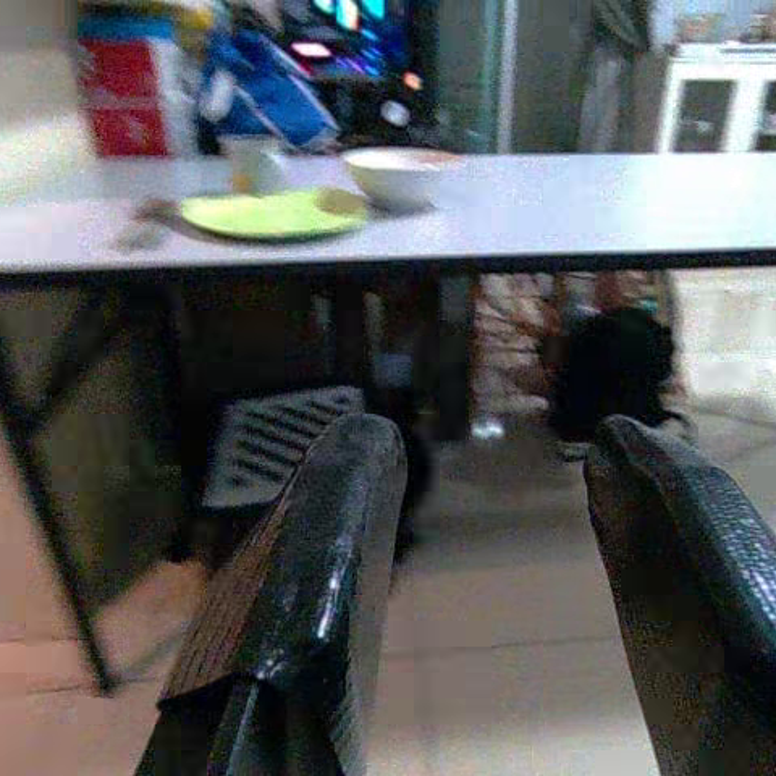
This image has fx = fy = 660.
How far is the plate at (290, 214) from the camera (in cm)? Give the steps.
Actual size ≈ 20.8 cm
Edges: (189, 223), (366, 209)
Size in the image = √((366 − 189)² + (223 − 209)²) = 178 px
Depth = focal length × actual size / size in the image = 660 × 20.8 / 178 = 77.1 cm
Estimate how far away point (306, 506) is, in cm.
7.2
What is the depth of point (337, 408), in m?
1.277
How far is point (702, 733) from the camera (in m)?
0.065
